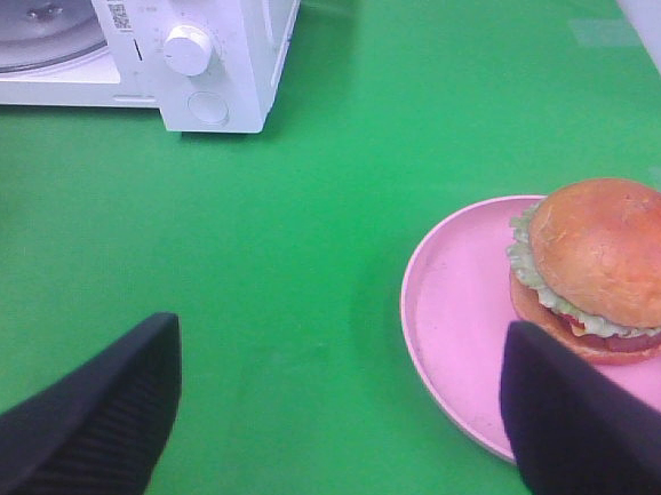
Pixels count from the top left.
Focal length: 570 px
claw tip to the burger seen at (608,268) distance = 26.1 centimetres
